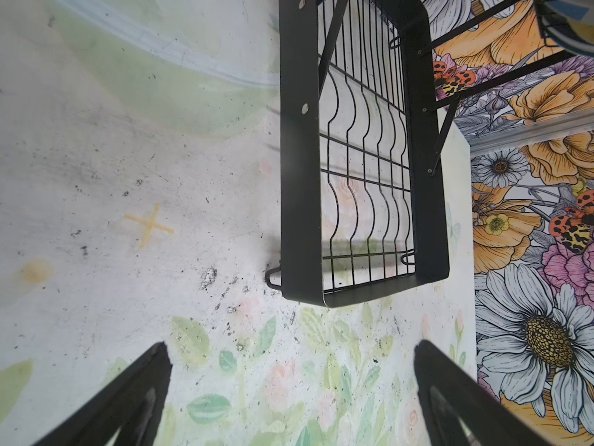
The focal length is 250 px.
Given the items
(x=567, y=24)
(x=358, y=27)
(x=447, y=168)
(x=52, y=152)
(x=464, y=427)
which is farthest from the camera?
(x=447, y=168)

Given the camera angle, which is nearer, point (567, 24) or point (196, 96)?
point (196, 96)

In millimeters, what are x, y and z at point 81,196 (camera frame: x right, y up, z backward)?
(-137, 16, -156)

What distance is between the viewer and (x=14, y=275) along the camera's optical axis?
0.136 metres

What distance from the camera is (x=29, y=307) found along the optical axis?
139 millimetres

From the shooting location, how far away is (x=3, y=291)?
133mm

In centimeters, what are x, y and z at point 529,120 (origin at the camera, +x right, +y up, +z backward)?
(64.7, 26.7, -69.5)

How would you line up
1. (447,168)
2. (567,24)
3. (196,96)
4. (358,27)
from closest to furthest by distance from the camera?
(196,96) < (567,24) < (358,27) < (447,168)

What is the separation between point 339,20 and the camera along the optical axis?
199 millimetres

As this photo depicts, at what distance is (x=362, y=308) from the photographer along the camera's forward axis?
0.343m

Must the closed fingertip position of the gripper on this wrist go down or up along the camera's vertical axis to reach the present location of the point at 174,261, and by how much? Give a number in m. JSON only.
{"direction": "up", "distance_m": 0.021}

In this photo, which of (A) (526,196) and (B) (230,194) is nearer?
(B) (230,194)

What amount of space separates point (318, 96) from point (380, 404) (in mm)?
378

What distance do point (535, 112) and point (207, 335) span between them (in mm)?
919

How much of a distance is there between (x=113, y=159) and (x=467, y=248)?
2.517 feet

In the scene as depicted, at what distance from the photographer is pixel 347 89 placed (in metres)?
0.322

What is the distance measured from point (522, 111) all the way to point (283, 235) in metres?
0.815

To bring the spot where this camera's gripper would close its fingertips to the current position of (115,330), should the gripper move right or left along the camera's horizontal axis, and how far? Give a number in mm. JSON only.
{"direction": "left", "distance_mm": 117}

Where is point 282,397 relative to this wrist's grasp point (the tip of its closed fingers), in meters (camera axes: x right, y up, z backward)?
(-0.012, -0.110, -0.152)

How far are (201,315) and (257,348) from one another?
0.063m

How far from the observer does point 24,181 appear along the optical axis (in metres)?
0.140

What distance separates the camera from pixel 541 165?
0.698m

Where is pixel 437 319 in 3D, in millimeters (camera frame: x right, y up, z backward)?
(276, -177, -503)

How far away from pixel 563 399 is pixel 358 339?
0.623 metres

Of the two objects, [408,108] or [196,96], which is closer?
[196,96]

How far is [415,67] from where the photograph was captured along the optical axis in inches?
16.38

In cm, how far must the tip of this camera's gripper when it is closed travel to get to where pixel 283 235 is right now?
13.0
